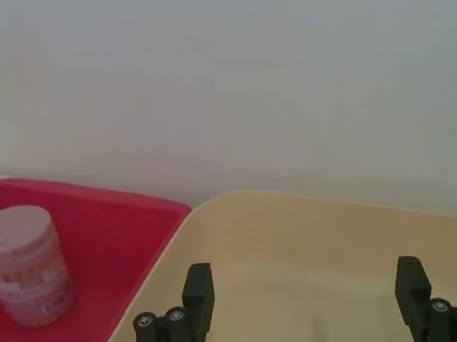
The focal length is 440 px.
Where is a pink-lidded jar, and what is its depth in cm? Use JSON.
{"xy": [13, 242], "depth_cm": 28.8}
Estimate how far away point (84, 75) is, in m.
0.400
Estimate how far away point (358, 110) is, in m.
0.355
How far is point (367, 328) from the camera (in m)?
0.338
